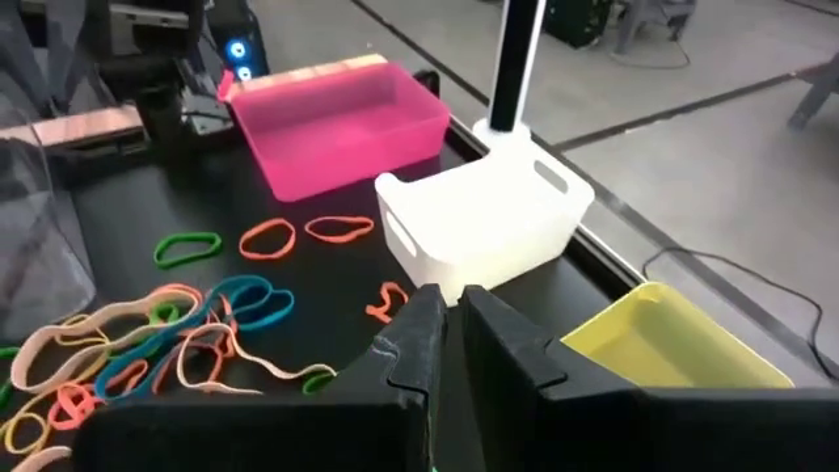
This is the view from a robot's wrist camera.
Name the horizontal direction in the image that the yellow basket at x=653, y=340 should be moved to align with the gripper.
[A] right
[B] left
B
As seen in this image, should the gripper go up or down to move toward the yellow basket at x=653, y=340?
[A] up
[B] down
B
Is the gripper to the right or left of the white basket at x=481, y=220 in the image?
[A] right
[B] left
B
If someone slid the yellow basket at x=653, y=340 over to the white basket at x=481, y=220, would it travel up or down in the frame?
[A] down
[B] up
B
